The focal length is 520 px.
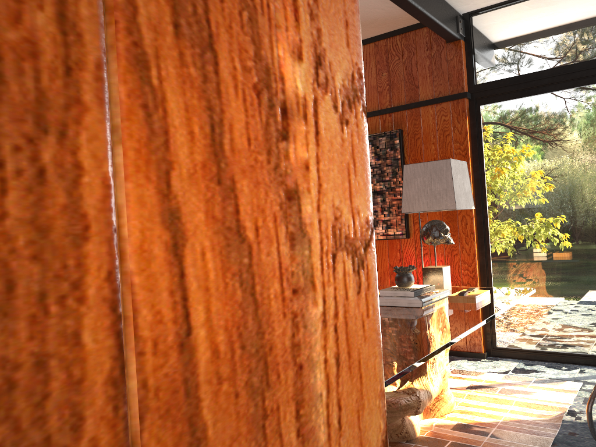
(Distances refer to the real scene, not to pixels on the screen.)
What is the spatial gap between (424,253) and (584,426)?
178cm

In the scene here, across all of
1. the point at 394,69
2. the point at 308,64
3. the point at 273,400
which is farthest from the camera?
the point at 394,69

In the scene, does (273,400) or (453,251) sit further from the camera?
(453,251)

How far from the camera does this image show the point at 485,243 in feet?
12.6

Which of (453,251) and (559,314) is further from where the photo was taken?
(453,251)

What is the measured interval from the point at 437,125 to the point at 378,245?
3.51ft

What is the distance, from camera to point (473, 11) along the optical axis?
3.84 m

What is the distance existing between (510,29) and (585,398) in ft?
8.23

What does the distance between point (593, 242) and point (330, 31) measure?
3752 mm

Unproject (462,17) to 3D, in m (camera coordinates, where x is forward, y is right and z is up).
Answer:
(3.88, 1.24, 1.55)

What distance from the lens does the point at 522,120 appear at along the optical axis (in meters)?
3.68

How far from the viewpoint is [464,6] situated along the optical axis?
3756 millimetres

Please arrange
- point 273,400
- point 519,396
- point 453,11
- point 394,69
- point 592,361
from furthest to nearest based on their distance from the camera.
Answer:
point 394,69
point 453,11
point 592,361
point 519,396
point 273,400

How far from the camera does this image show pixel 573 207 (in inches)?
138

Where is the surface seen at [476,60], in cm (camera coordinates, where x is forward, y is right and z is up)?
(385, 133, 121)

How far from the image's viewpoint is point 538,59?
360 cm

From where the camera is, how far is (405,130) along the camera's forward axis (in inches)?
162

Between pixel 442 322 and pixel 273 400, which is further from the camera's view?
pixel 442 322

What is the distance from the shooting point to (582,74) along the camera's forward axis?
11.3ft

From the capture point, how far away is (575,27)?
3.46 metres

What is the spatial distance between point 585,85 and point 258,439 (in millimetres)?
3909

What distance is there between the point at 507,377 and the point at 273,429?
3538 millimetres

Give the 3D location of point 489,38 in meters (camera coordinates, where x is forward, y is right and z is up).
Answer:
(3.79, 1.41, 1.36)
